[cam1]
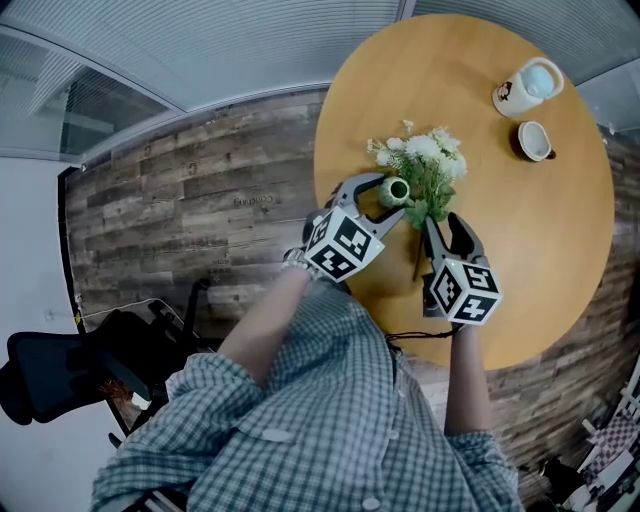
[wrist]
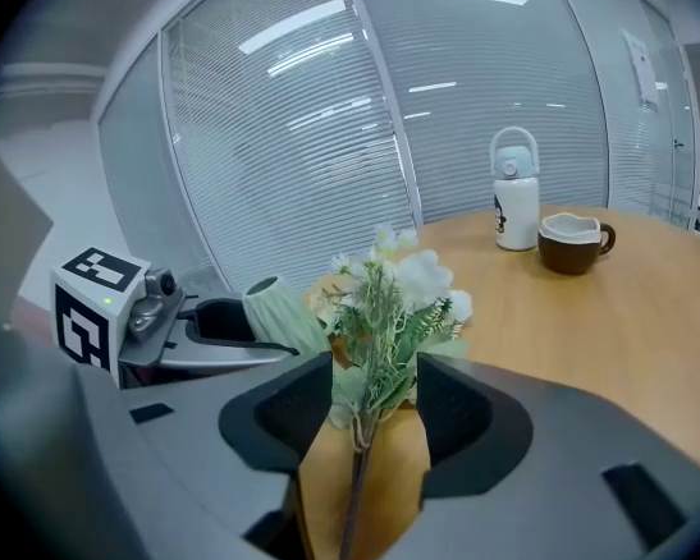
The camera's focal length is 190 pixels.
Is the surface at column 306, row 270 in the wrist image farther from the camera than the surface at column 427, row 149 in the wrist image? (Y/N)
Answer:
Y.
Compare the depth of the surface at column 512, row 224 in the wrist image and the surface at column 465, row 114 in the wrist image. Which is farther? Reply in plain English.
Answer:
The surface at column 465, row 114 in the wrist image is the more distant one.
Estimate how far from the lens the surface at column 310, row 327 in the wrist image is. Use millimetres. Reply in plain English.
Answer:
About 155 mm from the camera.
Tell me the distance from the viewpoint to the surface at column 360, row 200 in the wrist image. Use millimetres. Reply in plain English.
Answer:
Approximately 722 mm.
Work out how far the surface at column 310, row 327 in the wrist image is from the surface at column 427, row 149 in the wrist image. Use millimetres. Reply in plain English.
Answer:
I'd say 723 mm.
